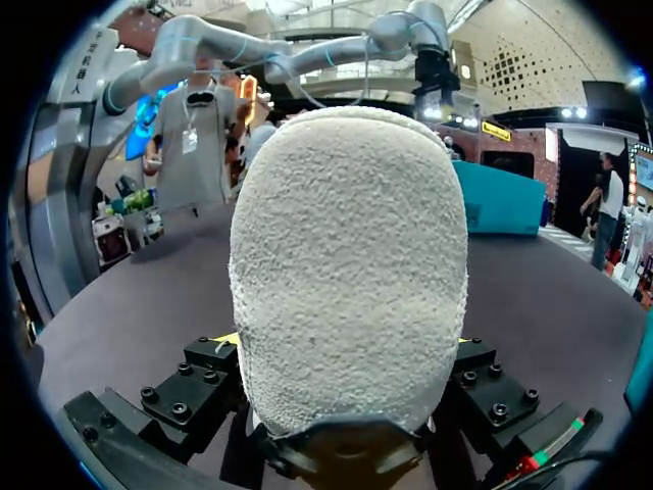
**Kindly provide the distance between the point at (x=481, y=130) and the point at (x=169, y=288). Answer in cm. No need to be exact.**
approximately 676 centimetres

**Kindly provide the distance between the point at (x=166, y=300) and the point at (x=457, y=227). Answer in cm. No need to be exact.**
approximately 25 centimetres

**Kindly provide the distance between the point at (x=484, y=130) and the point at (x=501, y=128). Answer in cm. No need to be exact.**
approximately 74 centimetres

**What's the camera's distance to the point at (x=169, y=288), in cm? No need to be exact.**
approximately 19 centimetres

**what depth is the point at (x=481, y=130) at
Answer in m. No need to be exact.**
approximately 4.35 metres

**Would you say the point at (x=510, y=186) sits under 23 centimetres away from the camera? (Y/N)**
N

